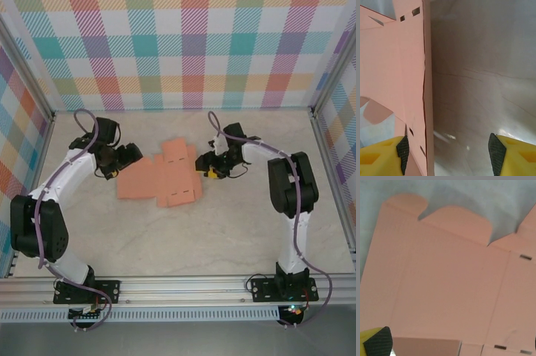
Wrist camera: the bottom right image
Operator: With 0.06 meters more along my pointing direction, would I still be short of the paper box @ (x=456, y=284)?
Robot: Yes
Operator: Is the arm lined up on the paper box @ (x=456, y=284), give or take 0.03 meters?
Robot: No
